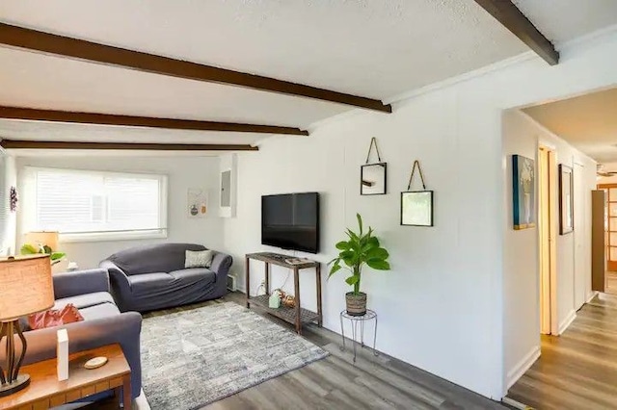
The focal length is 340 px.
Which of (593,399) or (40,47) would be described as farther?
(593,399)

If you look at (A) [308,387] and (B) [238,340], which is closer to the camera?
(A) [308,387]

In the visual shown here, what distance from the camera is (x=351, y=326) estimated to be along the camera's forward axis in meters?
3.64

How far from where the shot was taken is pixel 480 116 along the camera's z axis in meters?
2.61

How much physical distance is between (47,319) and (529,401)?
3.57 metres

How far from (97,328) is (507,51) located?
10.7ft

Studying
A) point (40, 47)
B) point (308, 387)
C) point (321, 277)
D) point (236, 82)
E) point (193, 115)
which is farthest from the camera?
point (321, 277)

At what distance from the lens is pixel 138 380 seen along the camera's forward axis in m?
2.46

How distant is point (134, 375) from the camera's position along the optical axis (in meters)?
2.43

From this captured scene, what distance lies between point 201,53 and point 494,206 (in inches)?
89.6

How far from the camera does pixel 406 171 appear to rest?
123 inches

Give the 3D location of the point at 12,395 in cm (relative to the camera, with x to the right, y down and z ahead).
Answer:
(-146, 94, 167)

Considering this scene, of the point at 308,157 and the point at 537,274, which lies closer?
the point at 537,274

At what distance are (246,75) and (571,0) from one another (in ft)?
6.01

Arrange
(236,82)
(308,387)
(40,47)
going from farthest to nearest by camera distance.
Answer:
(308,387)
(236,82)
(40,47)

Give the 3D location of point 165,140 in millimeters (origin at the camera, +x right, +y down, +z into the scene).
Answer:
(-1875, -839, 4445)

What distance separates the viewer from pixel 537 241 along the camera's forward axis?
318 centimetres

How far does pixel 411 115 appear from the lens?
10.1 ft

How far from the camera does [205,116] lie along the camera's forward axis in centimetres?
333

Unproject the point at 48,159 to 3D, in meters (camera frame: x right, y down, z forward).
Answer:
(-3.71, -0.65, 4.85)

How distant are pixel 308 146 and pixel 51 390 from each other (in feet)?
10.9

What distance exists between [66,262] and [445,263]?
4.76 meters

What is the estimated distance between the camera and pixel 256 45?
6.43ft
